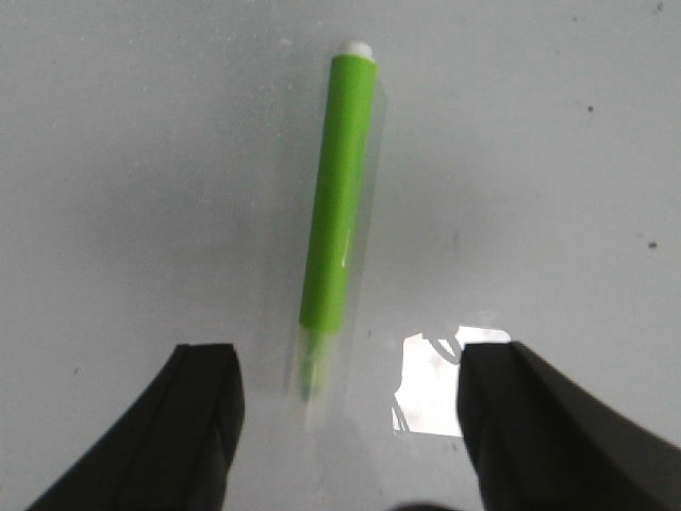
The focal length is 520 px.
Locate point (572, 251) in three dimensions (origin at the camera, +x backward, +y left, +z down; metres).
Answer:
(-0.198, -0.088, 0.003)

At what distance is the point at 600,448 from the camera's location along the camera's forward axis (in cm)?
7.4

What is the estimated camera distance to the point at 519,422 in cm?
8.8

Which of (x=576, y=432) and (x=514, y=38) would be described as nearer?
(x=576, y=432)

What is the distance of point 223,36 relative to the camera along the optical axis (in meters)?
0.197

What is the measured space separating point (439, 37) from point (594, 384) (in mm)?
143

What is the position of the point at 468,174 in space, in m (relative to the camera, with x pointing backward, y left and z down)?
(-0.197, -0.049, -0.026)

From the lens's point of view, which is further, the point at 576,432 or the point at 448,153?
the point at 448,153

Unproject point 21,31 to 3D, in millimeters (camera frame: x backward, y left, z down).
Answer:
(-199, 119, -80)

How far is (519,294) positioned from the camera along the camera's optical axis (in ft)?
0.654

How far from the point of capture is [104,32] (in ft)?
0.650

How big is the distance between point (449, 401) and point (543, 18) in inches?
5.77

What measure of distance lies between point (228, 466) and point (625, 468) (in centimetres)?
6.7

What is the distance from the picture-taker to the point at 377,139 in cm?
19.7

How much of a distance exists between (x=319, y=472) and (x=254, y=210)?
0.106m

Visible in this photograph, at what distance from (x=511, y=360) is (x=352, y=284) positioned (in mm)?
102

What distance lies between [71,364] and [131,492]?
0.156 m

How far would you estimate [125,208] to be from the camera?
7.96 inches

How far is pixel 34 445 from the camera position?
0.688 ft

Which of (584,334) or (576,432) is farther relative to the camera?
(584,334)

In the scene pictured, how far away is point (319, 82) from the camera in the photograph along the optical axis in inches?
7.75
